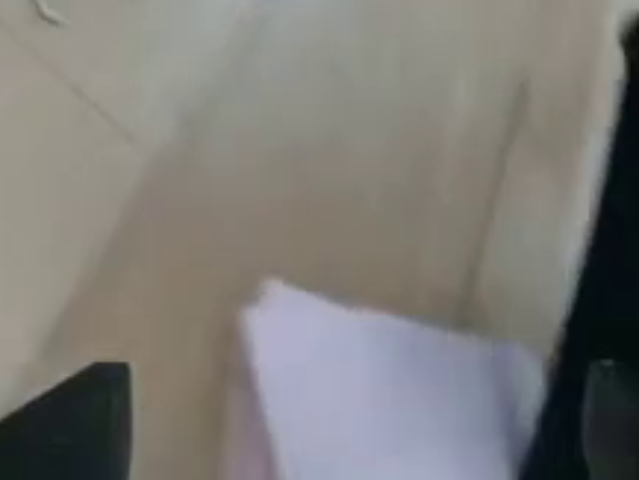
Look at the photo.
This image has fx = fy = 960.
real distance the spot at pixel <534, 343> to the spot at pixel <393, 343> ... 0.038 metres
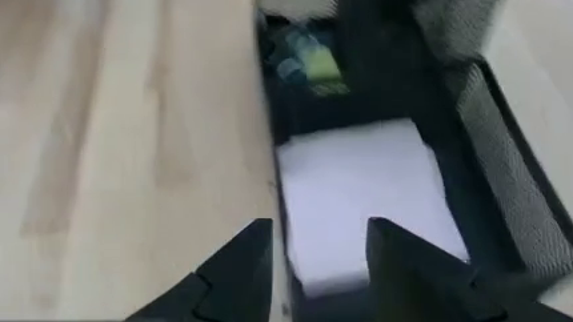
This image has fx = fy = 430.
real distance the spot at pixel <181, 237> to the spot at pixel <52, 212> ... 0.075 metres
